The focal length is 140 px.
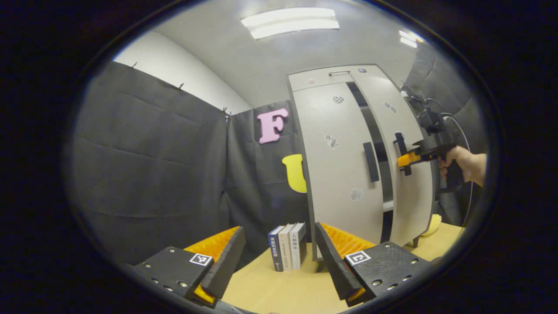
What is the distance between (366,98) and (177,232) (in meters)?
1.300

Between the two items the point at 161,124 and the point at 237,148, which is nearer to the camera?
the point at 161,124

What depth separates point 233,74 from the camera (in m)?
1.824

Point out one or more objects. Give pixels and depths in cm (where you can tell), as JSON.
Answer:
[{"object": "beige shoe cabinet", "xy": [338, 174], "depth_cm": 46.6}, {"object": "wooden table", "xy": [279, 292]}]

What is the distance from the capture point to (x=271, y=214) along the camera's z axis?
1.074 meters

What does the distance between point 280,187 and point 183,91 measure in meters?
1.210

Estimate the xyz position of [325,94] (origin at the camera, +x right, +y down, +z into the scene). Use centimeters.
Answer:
(21.0, -32.2, 52.8)

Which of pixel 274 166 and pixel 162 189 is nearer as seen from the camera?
pixel 162 189

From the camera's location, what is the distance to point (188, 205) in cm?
73.0

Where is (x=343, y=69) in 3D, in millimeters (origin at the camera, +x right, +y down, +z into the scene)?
(330, -512, 513)

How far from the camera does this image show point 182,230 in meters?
0.619

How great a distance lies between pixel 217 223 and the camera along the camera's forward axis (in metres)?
0.896

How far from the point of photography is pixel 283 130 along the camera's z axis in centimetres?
116.6

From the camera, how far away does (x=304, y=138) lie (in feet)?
1.737

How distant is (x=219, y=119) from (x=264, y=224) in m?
1.178

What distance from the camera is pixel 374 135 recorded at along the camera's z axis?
1.432 ft

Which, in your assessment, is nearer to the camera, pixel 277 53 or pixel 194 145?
pixel 194 145

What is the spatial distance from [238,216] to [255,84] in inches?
93.01
